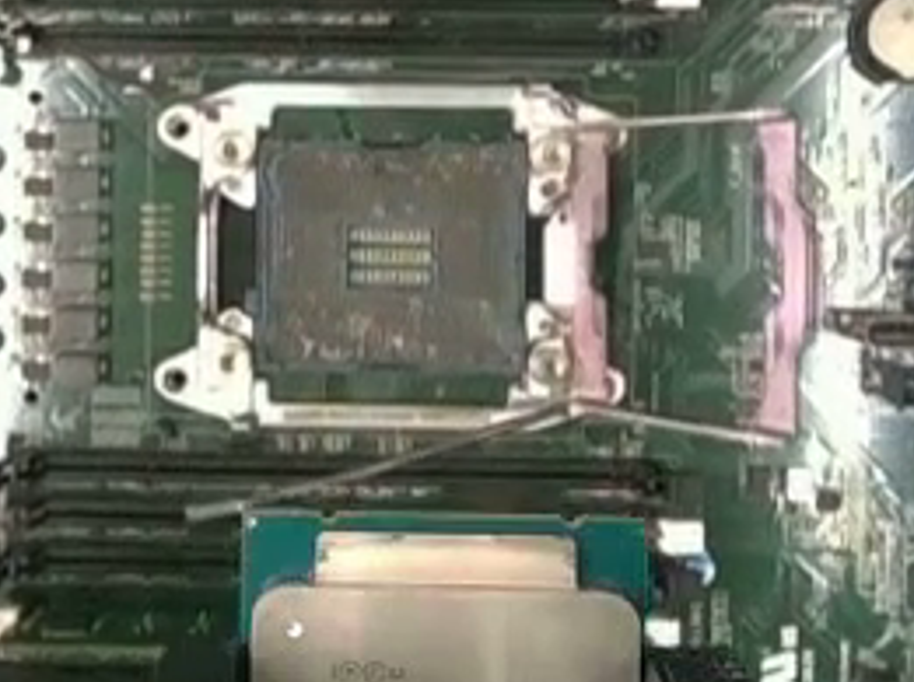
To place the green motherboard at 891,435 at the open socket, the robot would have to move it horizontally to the left in the image.
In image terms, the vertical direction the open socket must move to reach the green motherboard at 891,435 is down.
